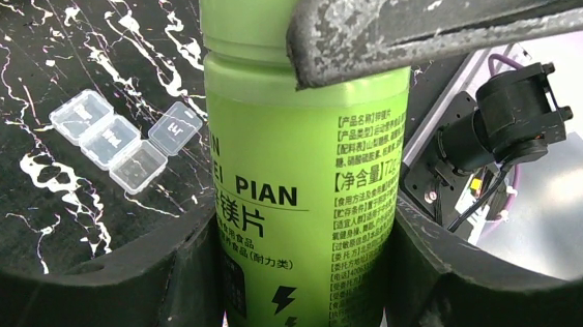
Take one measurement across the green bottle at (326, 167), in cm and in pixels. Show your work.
Real size ≈ 4.5 cm
Opposite edges: (213, 175), (398, 162)
Apparent size = √((398 − 213)² + (175 − 162)²) = 185 px
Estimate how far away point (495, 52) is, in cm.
64.2
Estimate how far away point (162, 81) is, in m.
0.37
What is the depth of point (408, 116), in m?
0.50
